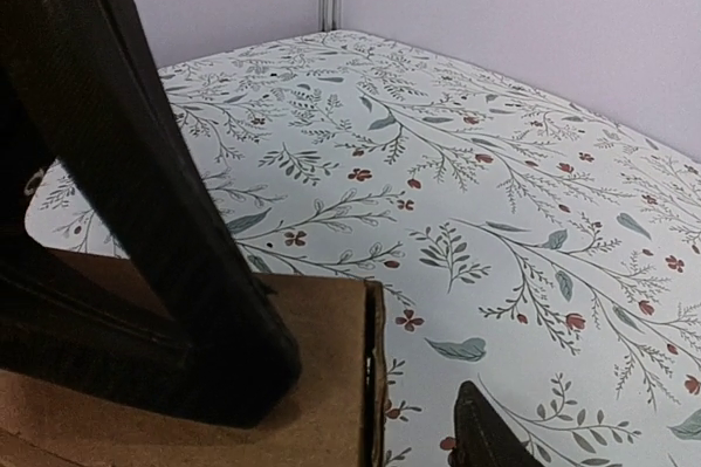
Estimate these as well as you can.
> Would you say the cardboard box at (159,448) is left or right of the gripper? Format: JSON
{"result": "left"}
